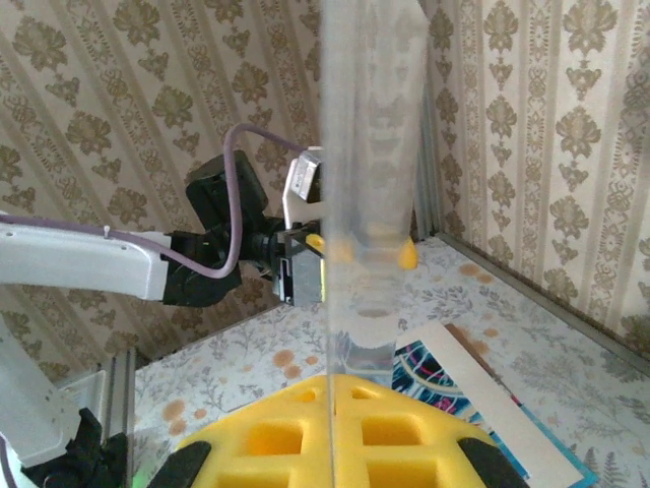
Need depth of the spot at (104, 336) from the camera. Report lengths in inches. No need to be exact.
Estimated at 31 in.
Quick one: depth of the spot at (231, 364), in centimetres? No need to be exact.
The camera is 73 cm from the spot at (231, 364).
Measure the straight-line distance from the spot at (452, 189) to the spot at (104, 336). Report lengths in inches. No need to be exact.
Just about 31 in.
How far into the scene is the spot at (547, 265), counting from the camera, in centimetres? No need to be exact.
It's roughly 69 cm from the lens.
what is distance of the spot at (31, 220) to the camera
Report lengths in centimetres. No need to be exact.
It's roughly 37 cm from the lens.
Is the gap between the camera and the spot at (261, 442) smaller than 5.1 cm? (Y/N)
N
